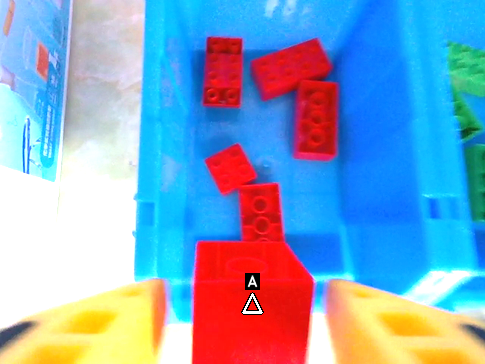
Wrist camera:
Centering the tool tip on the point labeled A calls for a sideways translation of 0.002 metres right.
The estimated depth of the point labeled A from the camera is 0.076 metres.
